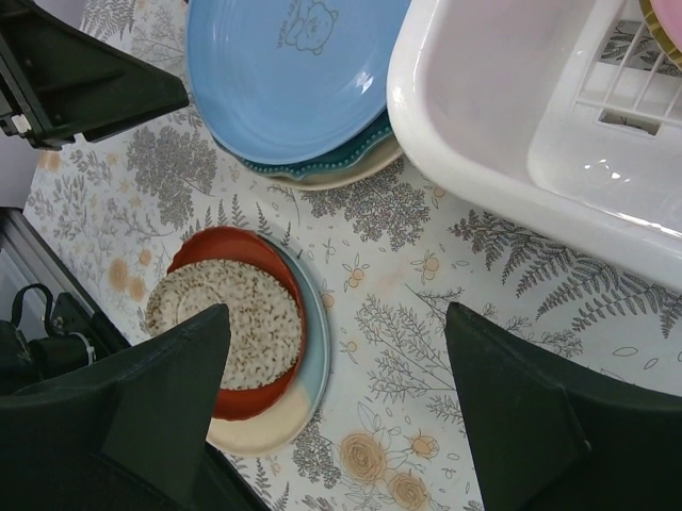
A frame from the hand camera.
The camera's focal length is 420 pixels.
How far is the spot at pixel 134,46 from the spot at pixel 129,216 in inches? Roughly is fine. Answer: 8 inches
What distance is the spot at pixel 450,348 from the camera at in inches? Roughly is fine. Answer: 6 inches
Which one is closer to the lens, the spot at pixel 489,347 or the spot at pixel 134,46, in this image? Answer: The spot at pixel 489,347
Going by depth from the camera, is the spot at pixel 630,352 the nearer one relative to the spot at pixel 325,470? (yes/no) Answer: Yes
